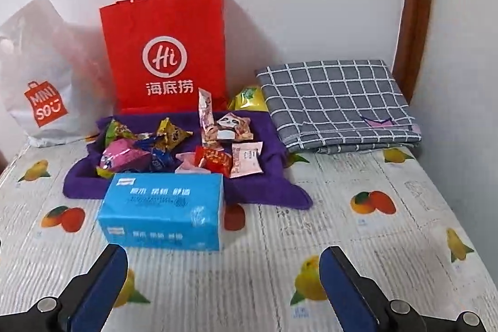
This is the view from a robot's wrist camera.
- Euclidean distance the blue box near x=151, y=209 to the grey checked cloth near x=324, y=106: 16.0 inches.
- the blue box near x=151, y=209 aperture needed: 3.8 inches.
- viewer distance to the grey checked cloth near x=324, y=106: 21.0 inches.
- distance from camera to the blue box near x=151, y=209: 12.6 inches.
